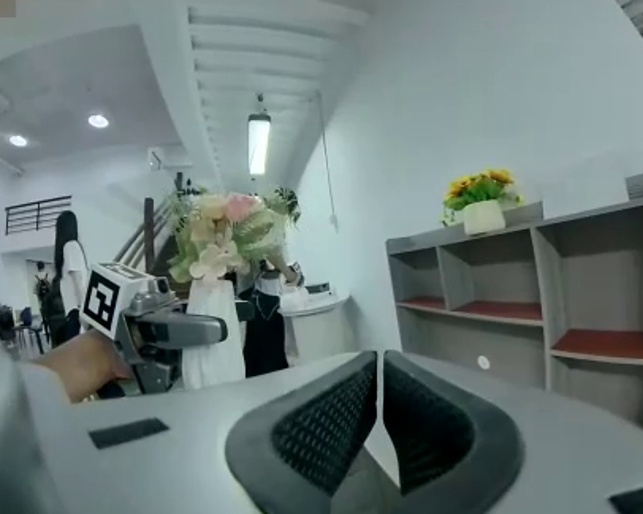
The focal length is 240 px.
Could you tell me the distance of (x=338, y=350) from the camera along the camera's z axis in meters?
1.381

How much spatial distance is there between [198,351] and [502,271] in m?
0.652

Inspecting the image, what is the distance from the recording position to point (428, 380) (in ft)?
0.254

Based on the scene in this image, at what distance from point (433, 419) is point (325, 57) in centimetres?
206.3

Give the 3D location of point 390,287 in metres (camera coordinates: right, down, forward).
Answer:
(0.332, 0.151, 1.131)

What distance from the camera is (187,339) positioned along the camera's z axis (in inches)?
8.42

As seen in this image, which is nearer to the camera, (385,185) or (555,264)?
(555,264)

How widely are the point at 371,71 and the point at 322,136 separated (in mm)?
790

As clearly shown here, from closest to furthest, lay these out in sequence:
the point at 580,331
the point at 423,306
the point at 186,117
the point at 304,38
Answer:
the point at 580,331 < the point at 423,306 < the point at 304,38 < the point at 186,117

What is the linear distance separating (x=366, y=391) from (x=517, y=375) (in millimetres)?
692

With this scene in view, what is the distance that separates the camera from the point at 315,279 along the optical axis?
2378 millimetres

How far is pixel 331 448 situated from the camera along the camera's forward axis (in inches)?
3.14

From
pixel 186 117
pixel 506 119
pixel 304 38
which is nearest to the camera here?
pixel 506 119

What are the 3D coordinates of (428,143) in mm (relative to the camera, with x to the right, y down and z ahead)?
(371, -415, 741)

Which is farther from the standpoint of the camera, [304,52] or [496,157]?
[304,52]

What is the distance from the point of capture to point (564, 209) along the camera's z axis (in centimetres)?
33.1

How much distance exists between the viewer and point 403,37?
75.3 cm

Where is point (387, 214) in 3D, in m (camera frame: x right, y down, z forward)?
(0.299, -0.199, 1.060)

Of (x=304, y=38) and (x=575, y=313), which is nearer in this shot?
(x=575, y=313)

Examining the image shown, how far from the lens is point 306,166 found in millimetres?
2239

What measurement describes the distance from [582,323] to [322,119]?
1.989m

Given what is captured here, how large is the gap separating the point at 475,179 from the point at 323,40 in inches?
62.59

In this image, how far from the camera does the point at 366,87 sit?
43.02 inches
